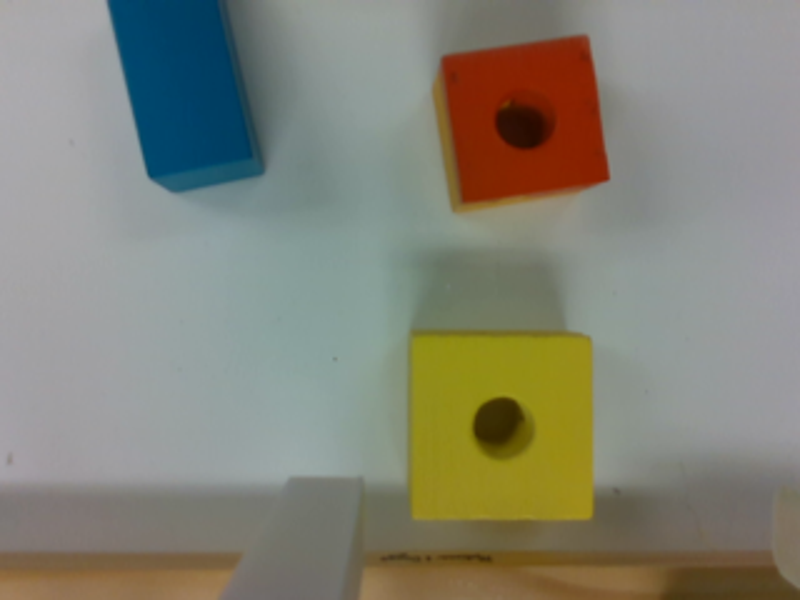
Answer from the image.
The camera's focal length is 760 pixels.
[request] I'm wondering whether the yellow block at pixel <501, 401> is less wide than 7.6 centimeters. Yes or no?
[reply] Yes.
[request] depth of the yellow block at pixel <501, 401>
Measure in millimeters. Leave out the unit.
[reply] 228
